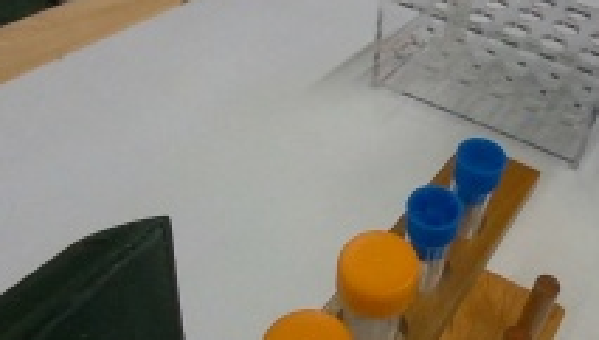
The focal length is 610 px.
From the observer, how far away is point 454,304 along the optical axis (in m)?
0.19

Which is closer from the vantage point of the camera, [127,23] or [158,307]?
[158,307]

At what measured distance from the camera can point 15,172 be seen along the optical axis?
0.37 metres

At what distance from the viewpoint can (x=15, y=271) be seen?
1.038ft

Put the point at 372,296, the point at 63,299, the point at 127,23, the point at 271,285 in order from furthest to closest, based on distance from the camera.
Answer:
the point at 127,23 → the point at 271,285 → the point at 372,296 → the point at 63,299

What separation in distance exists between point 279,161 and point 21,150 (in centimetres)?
14.5

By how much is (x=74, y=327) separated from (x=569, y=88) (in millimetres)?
336

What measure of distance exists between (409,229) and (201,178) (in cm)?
21.1

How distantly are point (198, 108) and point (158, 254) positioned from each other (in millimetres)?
340

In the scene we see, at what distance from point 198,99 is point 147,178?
0.08 metres

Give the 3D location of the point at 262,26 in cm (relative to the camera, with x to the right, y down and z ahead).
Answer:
(-2.5, -11.0, 49.7)

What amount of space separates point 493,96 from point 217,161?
19.4cm

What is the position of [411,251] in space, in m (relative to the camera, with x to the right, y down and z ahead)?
(0.029, 0.021, 0.154)

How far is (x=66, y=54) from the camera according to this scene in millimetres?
461

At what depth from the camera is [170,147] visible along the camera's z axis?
387 mm

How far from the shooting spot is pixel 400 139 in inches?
15.38

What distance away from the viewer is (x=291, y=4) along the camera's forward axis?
52.7 cm

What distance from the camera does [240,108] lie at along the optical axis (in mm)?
416

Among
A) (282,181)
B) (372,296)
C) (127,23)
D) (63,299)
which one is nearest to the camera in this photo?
(63,299)

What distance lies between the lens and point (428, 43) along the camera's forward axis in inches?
15.61

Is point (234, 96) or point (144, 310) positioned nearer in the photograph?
point (144, 310)

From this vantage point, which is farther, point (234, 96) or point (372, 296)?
point (234, 96)

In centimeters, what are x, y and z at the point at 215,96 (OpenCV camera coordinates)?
(-5.3, -4.7, 42.5)
